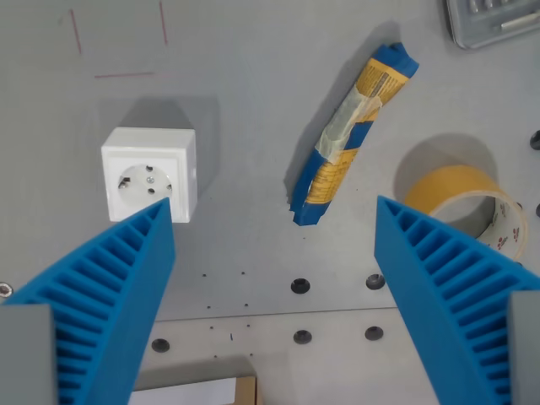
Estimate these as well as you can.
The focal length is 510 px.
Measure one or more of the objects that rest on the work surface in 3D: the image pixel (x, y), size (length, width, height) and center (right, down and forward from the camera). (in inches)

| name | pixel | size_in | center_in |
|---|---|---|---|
| white power socket | [143, 167] | [2.5, 2.4, 2.0] | [-3.6, -0.9, 15.9] |

